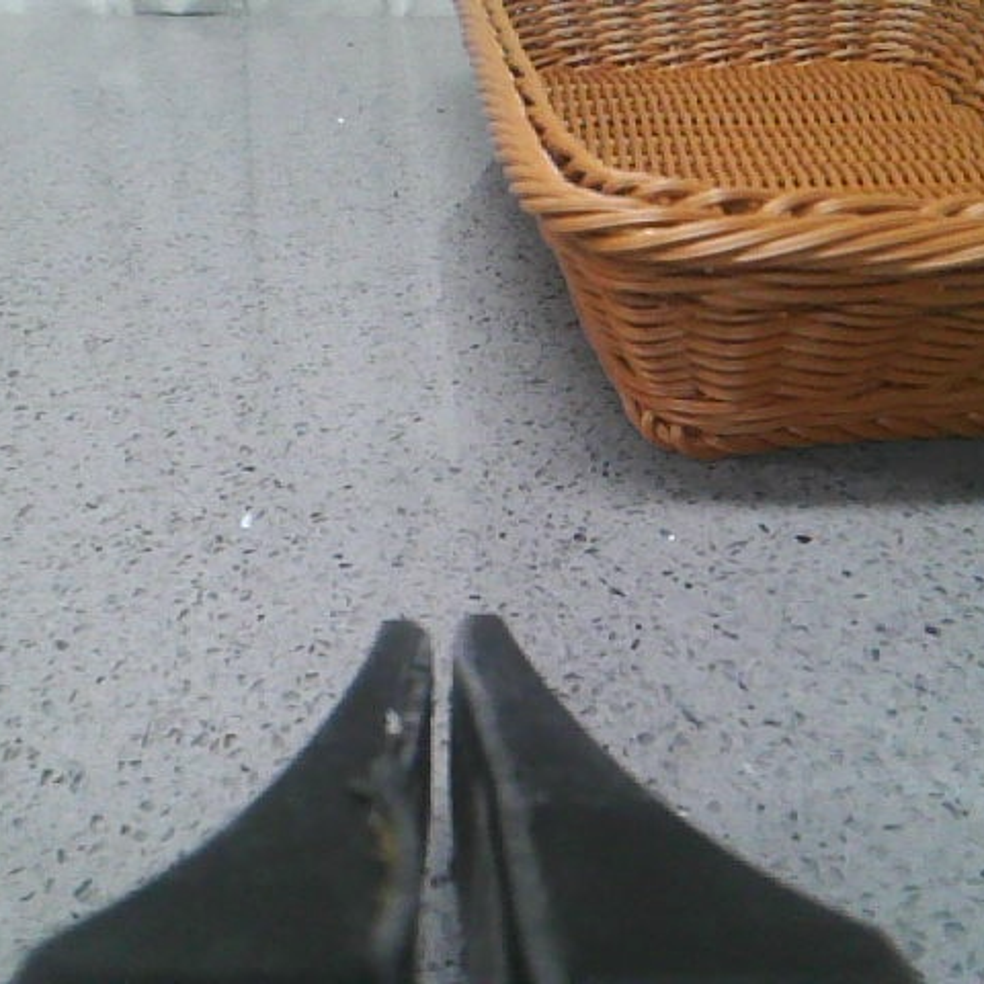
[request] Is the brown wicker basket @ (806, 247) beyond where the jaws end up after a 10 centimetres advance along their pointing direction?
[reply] No.
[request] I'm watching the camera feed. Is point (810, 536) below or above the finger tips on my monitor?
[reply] In the image, point (810, 536) is above the finger tips.
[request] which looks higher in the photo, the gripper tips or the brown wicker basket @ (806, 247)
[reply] In the photo, the brown wicker basket @ (806, 247) appears higher than the gripper tips.
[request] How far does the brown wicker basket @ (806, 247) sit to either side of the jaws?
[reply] To line the gripper up with the brown wicker basket @ (806, 247), it needs to move 0.062 metres right.
